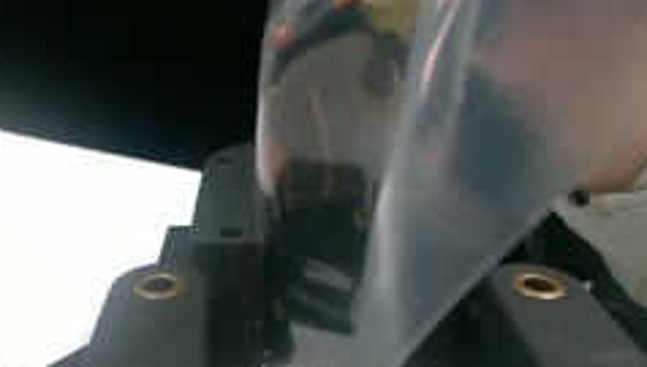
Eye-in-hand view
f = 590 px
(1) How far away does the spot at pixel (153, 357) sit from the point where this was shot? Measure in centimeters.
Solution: That's 6.2 cm.
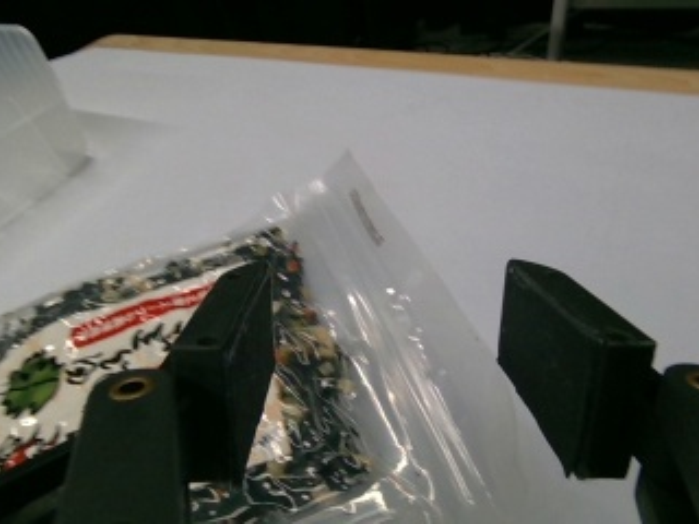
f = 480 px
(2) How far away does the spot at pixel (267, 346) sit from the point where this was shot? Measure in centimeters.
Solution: That's 9.4 cm.
